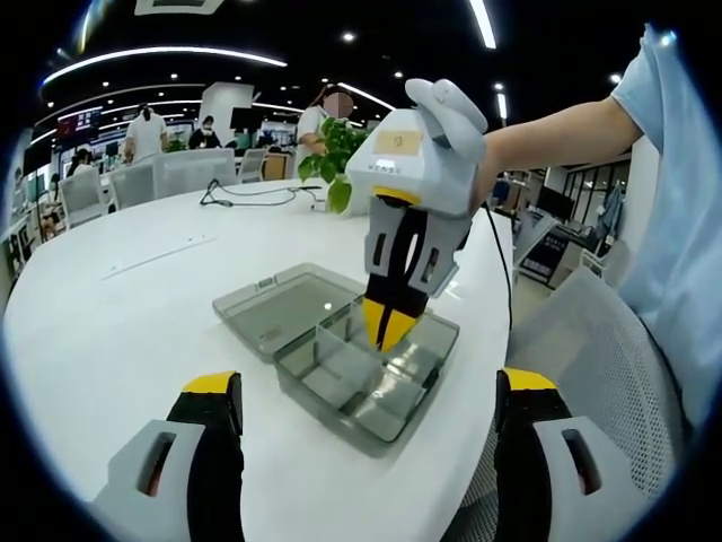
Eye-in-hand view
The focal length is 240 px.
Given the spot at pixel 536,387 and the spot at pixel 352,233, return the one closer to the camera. spot at pixel 536,387
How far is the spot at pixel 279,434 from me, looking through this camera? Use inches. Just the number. 5.9
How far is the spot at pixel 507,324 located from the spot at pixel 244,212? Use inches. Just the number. 27.4
